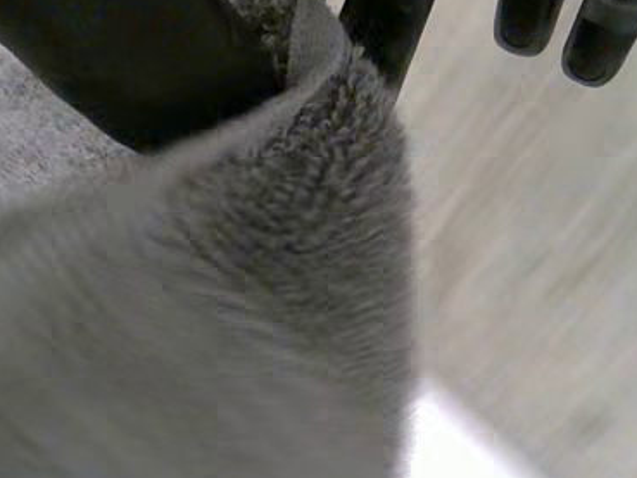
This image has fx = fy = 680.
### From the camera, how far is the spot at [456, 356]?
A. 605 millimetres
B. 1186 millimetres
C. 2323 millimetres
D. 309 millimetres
A. 605 millimetres

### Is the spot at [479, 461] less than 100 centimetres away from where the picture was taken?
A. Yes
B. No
A. Yes

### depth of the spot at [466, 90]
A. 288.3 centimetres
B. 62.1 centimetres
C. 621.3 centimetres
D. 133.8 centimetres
B. 62.1 centimetres

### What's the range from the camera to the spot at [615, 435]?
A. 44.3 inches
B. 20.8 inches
B. 20.8 inches

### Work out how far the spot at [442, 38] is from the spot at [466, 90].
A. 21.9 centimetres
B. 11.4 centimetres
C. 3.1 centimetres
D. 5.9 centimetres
D. 5.9 centimetres

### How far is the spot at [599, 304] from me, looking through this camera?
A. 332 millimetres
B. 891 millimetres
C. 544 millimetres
C. 544 millimetres

